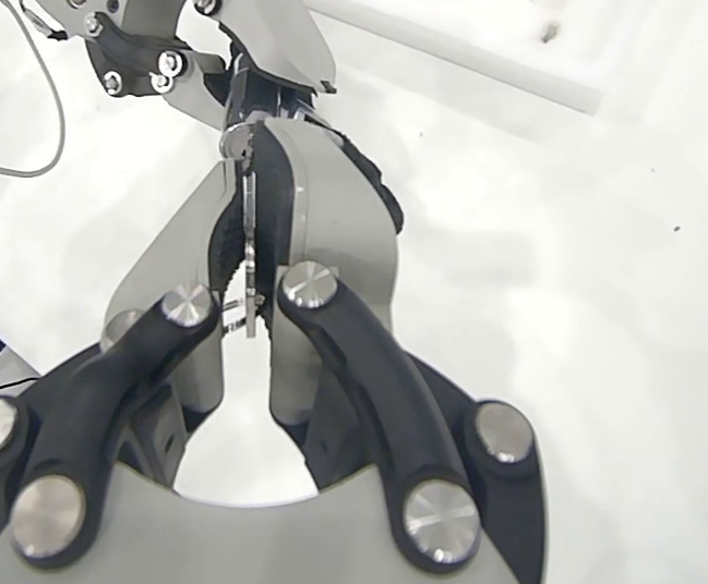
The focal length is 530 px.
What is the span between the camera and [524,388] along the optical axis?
1.265 ft

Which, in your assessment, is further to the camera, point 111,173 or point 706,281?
point 111,173

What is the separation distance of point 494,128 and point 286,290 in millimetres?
335

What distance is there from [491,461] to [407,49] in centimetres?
38.0

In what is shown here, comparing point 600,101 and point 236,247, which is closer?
point 236,247

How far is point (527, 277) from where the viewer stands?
0.38 m

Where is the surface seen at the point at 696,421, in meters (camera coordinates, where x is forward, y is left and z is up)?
(0.366, -0.204, -0.076)

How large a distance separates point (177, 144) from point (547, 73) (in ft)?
0.99

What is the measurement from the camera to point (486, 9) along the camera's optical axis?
0.35 metres

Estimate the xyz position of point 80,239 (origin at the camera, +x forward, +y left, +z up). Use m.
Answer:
(0.455, 0.257, 0.043)

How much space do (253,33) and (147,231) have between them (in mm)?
334

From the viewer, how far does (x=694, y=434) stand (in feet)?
1.20

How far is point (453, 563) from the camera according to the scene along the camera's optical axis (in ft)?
0.22

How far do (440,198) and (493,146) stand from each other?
0.178ft

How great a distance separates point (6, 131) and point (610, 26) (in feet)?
1.82

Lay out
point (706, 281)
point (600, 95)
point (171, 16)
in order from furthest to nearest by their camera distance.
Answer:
1. point (706, 281)
2. point (600, 95)
3. point (171, 16)

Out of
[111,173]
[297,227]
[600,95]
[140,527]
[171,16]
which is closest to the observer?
[140,527]

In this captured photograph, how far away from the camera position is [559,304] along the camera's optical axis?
0.38m

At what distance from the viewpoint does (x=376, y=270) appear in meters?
0.11

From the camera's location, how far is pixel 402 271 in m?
0.40

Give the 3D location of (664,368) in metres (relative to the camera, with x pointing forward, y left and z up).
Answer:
(0.368, -0.190, -0.046)

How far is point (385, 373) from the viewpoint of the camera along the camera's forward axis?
0.269 feet

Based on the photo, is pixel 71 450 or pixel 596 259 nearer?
pixel 71 450
